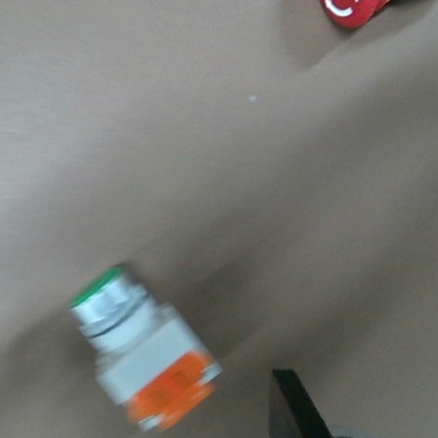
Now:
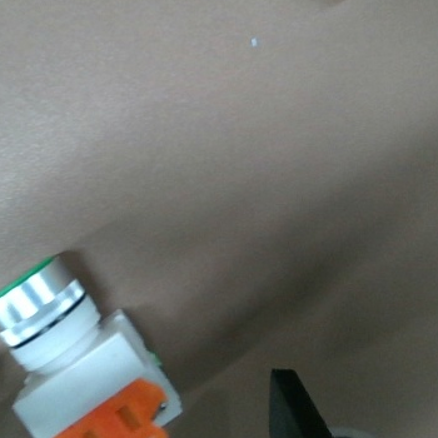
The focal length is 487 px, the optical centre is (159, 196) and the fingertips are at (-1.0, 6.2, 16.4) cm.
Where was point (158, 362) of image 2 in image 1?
[200, 338]
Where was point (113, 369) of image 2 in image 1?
[171, 345]
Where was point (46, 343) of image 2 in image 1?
[121, 331]
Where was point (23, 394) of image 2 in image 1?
[103, 370]
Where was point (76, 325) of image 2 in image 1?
[143, 317]
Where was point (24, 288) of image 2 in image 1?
[103, 293]
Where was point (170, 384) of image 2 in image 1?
[211, 353]
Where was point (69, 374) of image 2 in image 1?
[139, 352]
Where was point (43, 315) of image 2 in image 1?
[118, 312]
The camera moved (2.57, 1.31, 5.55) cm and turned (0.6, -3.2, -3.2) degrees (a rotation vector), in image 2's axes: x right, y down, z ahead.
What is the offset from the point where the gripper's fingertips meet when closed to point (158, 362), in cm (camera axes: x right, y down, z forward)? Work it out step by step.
Same point in image 1: (200, 338)
Lens distortion: small
Without the rotation = (200, 338) rotated by (-0.6, 3.2, 3.2) degrees = (219, 347)
Disparity in x = 219 - 158 = 61 px
Pixels from centre = 219 - 159 = 60 px
Depth = (focal length · move right - pixels from centre · move ahead) / disparity = (487 · 2.57 - 60 · 5.55) / 61 = (1251.59 - 333) / 61 = 918.59 / 61 = 15.1 cm
Right of the camera = (x - centre x) · depth / focal length = (158 - 159) · 15.1 / 487 = 0.0 cm
Down from the camera = (y - centre y) · depth / focal length = (362 - 196) · 15.1 / 487 = 5.1 cm
Offset = (right, down, depth) - fingertips = (0.0, 5.1, 15.1) - (-1.0, 6.2, 16.4) = (1.0, -1.1, -1.3) cm
Is that point where the fingertips would close? maybe
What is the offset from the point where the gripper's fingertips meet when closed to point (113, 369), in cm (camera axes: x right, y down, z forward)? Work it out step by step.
Same point in image 1: (171, 345)
Lens distortion: small
Without the rotation = (171, 345) rotated by (-0.6, 3.2, 3.2) degrees = (190, 352)
Disparity in x = 190 - 113 = 77 px
Pixels from centre = 190 - 159 = 31 px
Depth = (focal length · move right - pixels from centre · move ahead) / disparity = (487 · 2.57 - 31 · 5.55) / 77 = (1251.59 - 172.05) / 77 = 1079.54 / 77 = 14.0 cm
Right of the camera = (x - centre x) · depth / focal length = (113 - 159) · 14.0 / 487 = -1.3 cm
Down from the camera = (y - centre y) · depth / focal length = (369 - 196) · 14.0 / 487 = 5.0 cm
Offset = (right, down, depth) - fingertips = (-1.3, 5.0, 14.0) - (-1.0, 6.2, 16.4) = (-0.3, -1.2, -2.4) cm
Is that point where the fingertips would close? maybe
